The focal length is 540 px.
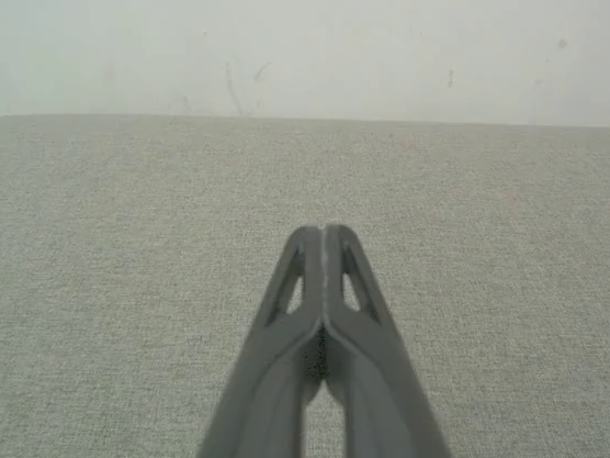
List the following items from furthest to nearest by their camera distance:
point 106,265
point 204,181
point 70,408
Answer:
point 204,181
point 106,265
point 70,408

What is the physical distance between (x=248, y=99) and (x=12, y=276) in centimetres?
36.3

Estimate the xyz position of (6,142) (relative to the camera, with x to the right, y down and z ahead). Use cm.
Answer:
(-25.8, -7.5, 47.4)

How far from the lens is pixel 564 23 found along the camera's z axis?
0.557m

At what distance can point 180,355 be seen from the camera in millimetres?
270

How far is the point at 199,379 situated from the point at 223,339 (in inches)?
0.92

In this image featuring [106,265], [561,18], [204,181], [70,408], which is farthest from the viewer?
[561,18]

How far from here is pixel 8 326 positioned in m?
0.290

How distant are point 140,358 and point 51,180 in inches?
8.05

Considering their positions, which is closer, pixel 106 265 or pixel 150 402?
pixel 150 402

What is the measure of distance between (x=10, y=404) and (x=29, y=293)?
2.86 inches

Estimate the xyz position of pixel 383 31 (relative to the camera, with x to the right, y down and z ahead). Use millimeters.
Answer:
(85, -216, 569)

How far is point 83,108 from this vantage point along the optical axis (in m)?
0.632

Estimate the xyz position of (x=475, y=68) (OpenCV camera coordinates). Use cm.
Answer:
(19.5, -18.3, 59.4)

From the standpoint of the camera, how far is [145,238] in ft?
1.133

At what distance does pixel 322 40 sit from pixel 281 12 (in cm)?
5.3

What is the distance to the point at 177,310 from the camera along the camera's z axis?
0.294 m

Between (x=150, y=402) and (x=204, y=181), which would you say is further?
(x=204, y=181)

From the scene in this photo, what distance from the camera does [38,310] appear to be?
0.299 meters

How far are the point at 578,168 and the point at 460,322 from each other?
20.2 centimetres

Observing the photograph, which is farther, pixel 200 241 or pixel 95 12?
pixel 95 12

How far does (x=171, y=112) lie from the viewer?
0.635m

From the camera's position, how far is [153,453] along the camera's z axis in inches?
9.16
